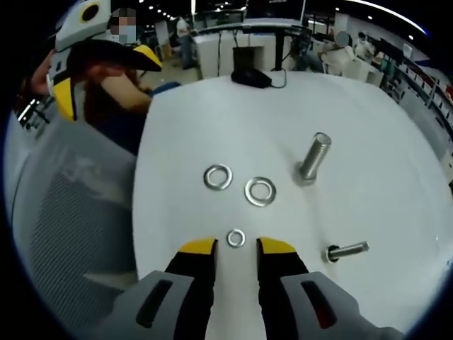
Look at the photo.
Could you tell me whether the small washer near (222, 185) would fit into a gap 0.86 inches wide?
no
